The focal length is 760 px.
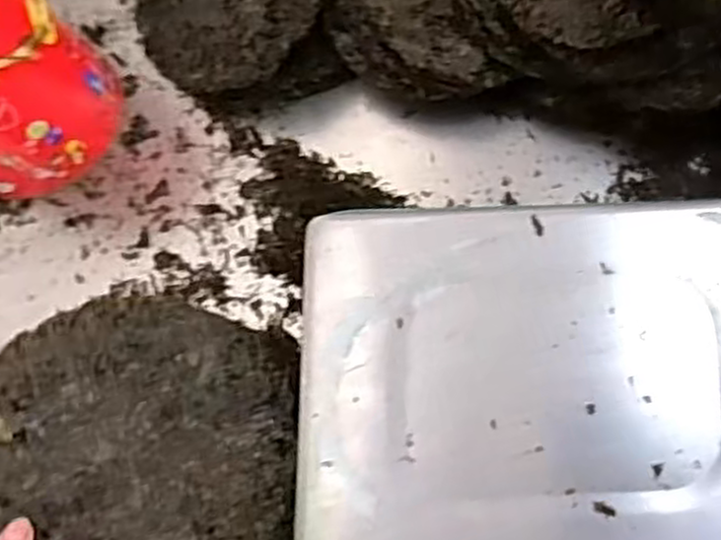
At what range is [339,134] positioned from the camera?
73.3cm

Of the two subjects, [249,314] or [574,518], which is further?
[249,314]

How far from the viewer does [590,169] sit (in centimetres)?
65.9

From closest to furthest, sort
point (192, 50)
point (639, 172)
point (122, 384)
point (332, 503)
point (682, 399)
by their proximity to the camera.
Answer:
point (682, 399), point (332, 503), point (122, 384), point (639, 172), point (192, 50)

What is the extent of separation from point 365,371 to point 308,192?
0.26m

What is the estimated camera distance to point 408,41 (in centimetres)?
64.6

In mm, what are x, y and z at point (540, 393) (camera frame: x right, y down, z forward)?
(113, 77, 465)

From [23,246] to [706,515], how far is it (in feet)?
2.05

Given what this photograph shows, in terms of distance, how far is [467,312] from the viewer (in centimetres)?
48.8

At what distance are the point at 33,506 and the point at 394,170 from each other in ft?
1.21

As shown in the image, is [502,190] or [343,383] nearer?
[343,383]

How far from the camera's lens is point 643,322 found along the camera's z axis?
1.501 ft

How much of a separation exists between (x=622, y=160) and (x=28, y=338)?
47.2 cm

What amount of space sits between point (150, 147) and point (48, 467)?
0.33m

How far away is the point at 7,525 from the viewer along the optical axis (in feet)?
1.65

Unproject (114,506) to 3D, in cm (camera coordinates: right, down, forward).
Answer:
(-14.0, 14.3, 52.1)

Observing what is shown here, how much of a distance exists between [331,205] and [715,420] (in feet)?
1.27

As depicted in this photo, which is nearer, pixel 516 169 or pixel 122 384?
pixel 122 384

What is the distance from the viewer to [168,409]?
536mm

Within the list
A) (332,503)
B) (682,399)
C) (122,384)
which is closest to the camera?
(682,399)

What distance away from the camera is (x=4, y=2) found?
0.63 meters

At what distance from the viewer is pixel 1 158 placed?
2.326 ft

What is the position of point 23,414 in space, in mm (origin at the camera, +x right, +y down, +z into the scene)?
(-195, 86, 533)
